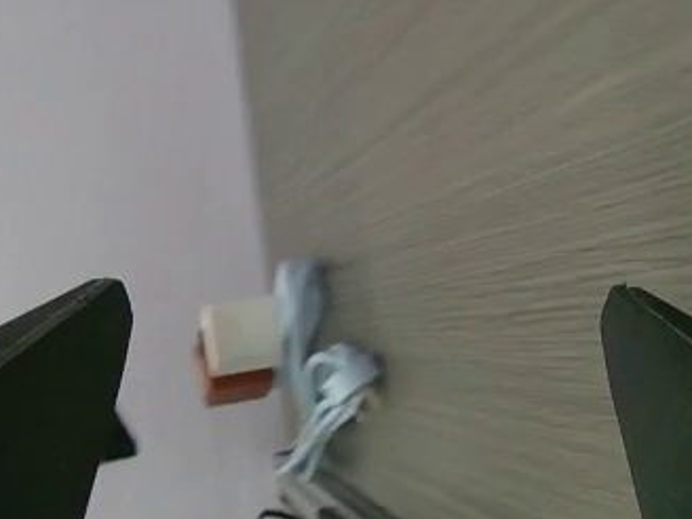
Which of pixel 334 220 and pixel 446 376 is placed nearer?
pixel 446 376

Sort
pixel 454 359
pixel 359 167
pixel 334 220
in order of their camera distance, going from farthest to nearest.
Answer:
pixel 334 220, pixel 359 167, pixel 454 359

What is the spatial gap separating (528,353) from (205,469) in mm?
612

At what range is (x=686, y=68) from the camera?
0.22 m

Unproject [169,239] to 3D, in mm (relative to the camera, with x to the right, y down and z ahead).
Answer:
(-184, -22, 873)

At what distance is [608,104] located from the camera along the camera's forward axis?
253mm

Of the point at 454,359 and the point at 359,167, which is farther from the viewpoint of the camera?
the point at 359,167

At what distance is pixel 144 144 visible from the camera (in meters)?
0.87

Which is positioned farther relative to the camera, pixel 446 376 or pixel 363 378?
pixel 363 378

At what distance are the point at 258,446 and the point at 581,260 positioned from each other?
0.66 metres

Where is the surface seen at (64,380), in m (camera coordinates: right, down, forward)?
(-0.041, 0.017, 0.122)

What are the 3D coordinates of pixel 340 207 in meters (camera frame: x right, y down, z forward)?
(-0.003, -0.035, 0.555)

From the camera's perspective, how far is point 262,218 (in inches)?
32.69

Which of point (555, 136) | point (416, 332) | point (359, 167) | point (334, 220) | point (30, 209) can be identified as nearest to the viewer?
point (555, 136)

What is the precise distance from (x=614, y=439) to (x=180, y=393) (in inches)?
25.60

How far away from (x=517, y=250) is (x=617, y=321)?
18.5 cm

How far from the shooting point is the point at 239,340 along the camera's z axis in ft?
2.17

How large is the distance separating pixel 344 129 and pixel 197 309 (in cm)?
40.9

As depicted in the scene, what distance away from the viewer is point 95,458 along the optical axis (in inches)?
5.43

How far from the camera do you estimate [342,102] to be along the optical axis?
0.52m

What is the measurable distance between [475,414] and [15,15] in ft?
2.27

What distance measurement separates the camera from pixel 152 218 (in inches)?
34.26

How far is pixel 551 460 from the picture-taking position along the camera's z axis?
322 mm
